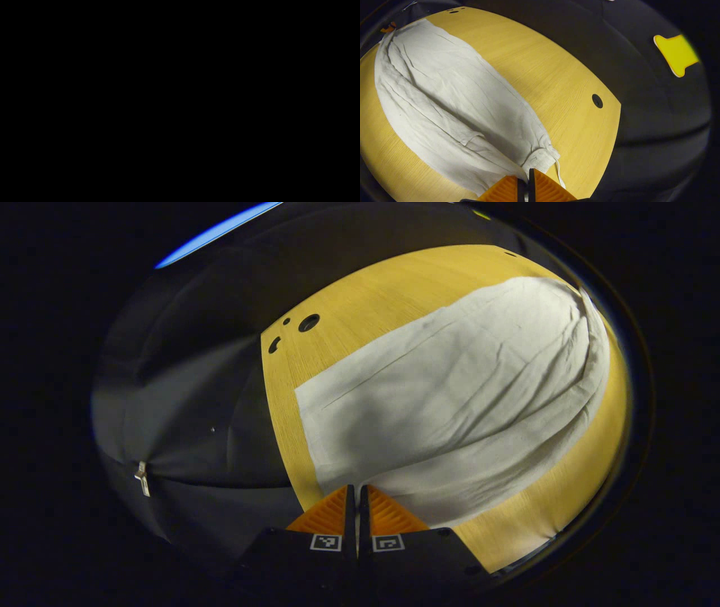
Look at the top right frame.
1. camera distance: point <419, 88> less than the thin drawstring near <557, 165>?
Yes
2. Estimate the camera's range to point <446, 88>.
Roughly 15.4 centimeters
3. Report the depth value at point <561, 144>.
Roughly 21.9 centimeters
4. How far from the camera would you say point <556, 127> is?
Roughly 23.4 centimeters
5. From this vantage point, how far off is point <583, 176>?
Roughly 20.7 centimeters
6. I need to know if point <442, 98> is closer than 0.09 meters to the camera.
No
